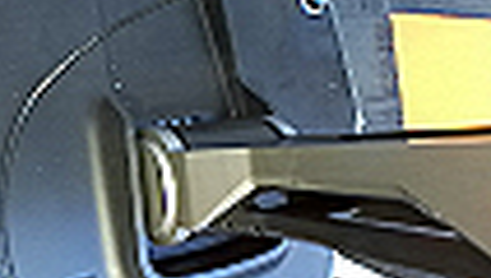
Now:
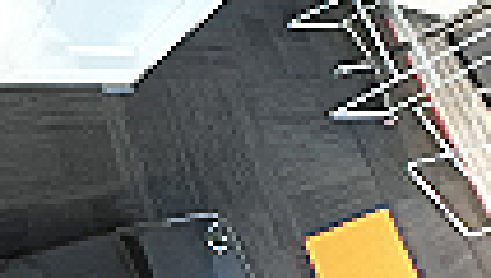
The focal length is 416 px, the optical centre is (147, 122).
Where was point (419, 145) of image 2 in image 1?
out of view
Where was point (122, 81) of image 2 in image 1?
out of view
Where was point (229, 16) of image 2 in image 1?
out of view
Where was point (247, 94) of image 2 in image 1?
out of view
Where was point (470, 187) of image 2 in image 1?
out of view
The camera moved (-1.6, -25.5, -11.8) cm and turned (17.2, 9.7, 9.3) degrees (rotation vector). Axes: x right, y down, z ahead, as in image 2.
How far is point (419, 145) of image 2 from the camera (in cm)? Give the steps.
In image 1: out of view, so can't triangulate
Depth by eye ≈ 222.0 cm
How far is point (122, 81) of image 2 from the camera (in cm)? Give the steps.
In image 1: out of view, so can't triangulate
Depth by eye ≈ 123.4 cm
